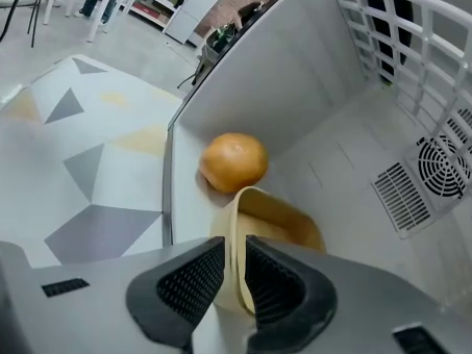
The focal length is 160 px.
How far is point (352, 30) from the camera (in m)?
0.14
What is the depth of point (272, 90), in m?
0.19
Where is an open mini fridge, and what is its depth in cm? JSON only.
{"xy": [318, 101], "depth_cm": 21.8}
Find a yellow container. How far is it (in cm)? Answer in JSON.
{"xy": [289, 224], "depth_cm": 20.0}
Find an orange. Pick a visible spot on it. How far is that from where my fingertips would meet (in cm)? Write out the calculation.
Where the fingertips would meet: at (225, 231), depth ~ 10.7 cm
Orange: at (236, 161), depth ~ 16.2 cm
Ahead = object depth - fingertip depth = 16.2 - 10.7 = 5.5 cm
Right of the fingertips ~ 0.8 cm
Down from the fingertips ~ -4.8 cm
Total distance = sqrt(ahead**2 + right**2 + down**2) = sqrt(5.5**2 + 0.8**2 + (-4.8)**2) = 7.3 cm
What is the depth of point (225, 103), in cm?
19.8
